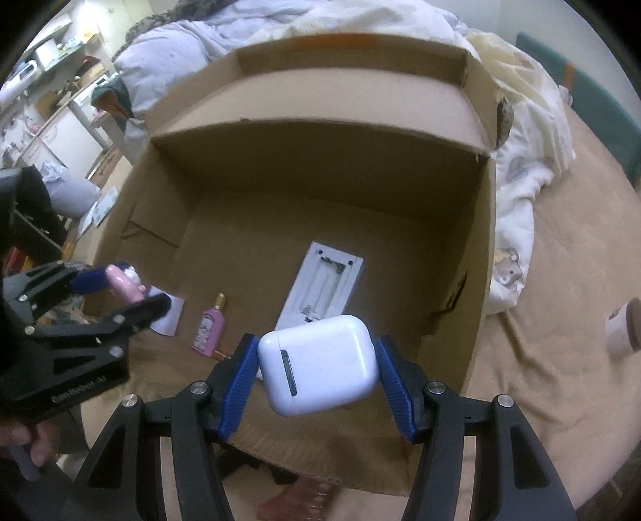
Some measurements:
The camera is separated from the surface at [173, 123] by seventeen centimetres.
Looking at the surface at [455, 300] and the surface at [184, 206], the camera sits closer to the surface at [455, 300].
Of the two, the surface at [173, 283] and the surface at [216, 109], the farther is the surface at [173, 283].
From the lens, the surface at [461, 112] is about twelve centimetres away.
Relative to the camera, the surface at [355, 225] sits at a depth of twenty-one centimetres.
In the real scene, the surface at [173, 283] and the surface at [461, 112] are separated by thirty-two centimetres, point to point.
